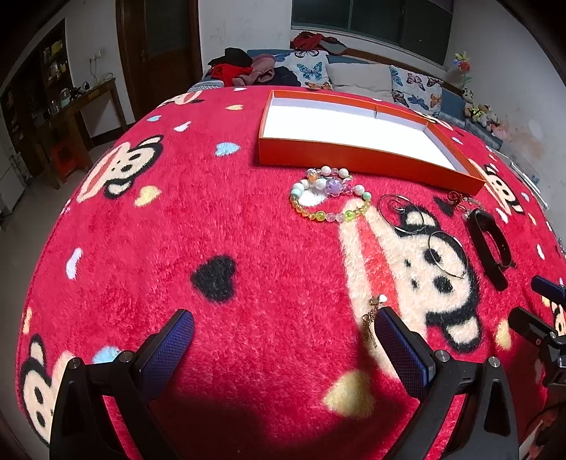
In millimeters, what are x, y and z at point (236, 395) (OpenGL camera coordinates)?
(-25, -80, -94)

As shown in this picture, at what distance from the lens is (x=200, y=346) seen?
109 millimetres

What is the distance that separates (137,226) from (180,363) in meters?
0.12

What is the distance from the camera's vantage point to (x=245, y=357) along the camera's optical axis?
0.11 meters

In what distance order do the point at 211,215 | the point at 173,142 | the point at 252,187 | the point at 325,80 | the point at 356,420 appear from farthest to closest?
the point at 325,80 → the point at 173,142 → the point at 252,187 → the point at 211,215 → the point at 356,420

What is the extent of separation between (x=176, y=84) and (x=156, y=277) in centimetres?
238.5

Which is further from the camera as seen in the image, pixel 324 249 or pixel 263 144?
pixel 263 144

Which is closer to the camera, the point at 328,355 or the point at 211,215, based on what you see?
the point at 328,355

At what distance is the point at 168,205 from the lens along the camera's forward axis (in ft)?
0.57

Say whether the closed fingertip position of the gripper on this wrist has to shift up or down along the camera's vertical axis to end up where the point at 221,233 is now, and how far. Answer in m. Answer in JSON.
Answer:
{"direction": "up", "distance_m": 0.044}

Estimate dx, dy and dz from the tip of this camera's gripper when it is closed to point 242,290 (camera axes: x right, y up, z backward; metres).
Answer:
(-0.025, 0.007, 0.000)

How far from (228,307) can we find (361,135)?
27.3 cm

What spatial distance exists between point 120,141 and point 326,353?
0.42m

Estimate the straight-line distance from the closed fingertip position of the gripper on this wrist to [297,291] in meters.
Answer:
0.01

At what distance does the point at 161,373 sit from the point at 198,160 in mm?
210

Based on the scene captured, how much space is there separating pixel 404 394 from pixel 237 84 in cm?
150.1

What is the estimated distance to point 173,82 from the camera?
151.9 cm

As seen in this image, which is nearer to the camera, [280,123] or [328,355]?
[328,355]

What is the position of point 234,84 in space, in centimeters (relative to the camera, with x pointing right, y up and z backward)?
(-30.3, 100.0, -105.2)

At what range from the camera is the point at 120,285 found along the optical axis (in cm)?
12.6

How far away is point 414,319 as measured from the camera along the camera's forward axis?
121 mm

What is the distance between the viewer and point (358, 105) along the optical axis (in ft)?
0.98

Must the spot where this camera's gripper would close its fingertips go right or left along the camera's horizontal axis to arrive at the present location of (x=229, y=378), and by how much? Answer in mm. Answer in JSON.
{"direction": "left", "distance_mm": 29}

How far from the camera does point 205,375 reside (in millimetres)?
99

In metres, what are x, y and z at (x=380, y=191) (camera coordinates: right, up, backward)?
(0.094, 0.053, -0.193)

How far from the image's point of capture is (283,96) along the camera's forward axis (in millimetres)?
295

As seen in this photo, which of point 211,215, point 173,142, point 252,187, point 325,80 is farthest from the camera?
point 325,80
